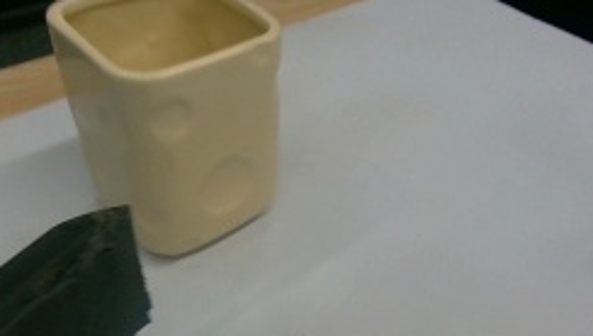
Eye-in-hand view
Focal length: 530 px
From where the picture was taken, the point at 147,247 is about 0.269 metres away.
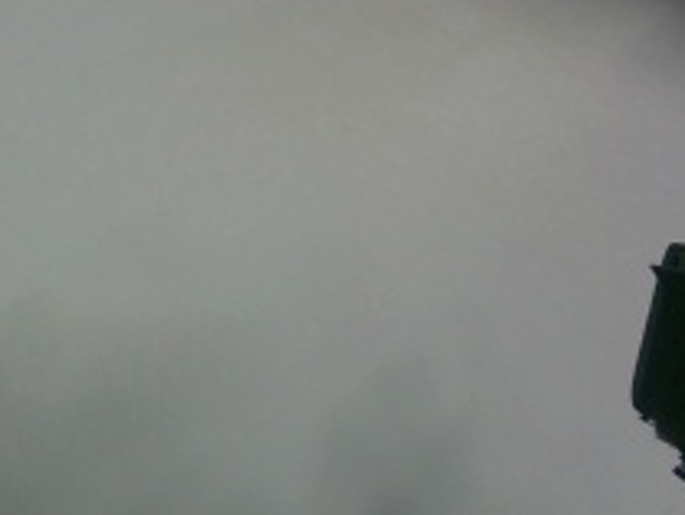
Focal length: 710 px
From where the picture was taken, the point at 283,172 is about 0.202 metres away.
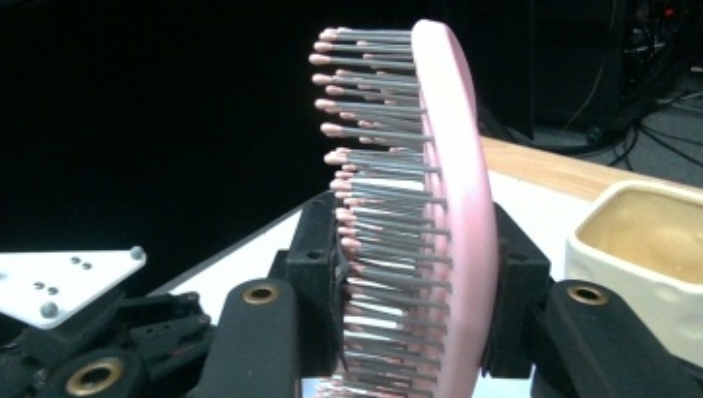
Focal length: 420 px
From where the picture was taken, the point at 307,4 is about 1.187 metres away.
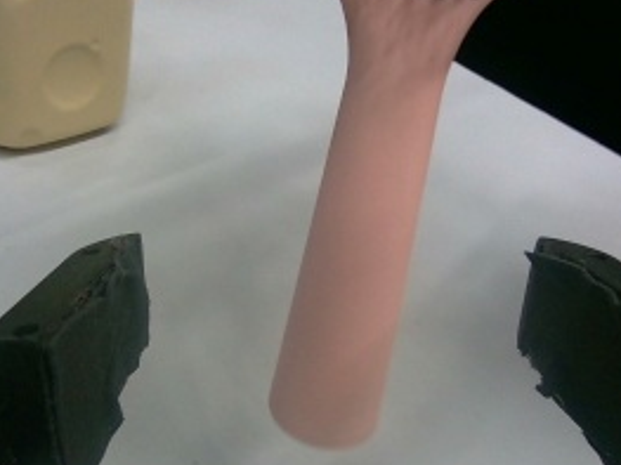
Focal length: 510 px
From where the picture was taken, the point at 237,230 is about 0.265 metres away.
